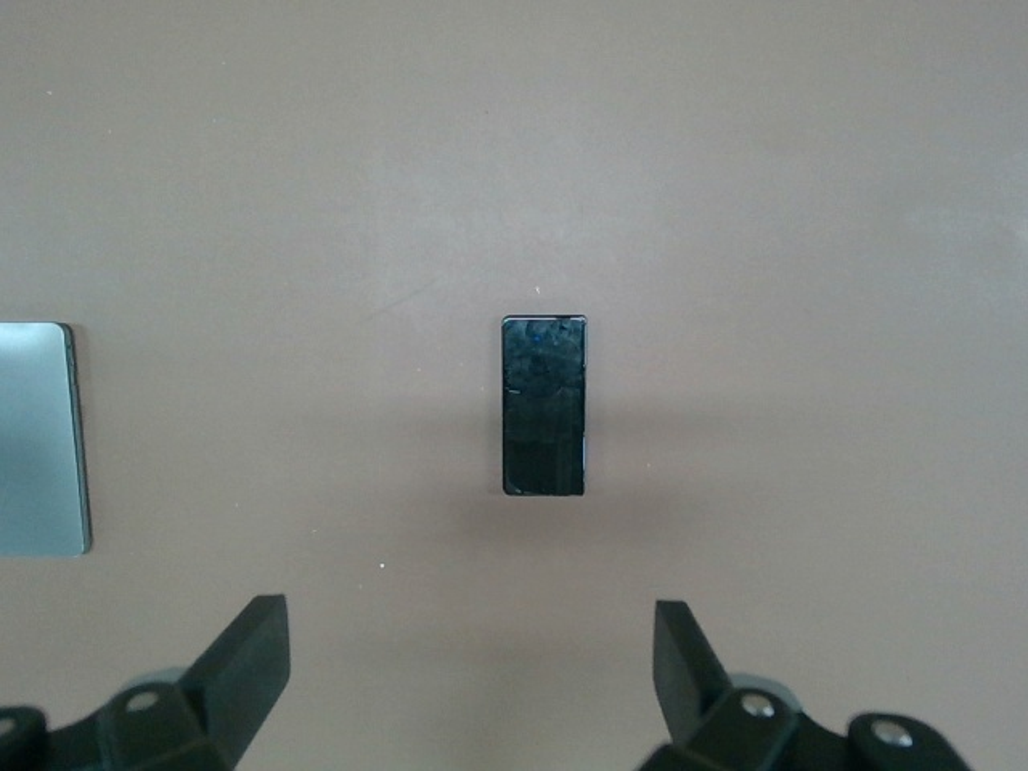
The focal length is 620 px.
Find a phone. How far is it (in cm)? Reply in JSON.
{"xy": [543, 346], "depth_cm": 53.0}
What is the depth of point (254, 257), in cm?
53.3
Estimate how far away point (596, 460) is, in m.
0.549
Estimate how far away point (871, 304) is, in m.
0.527
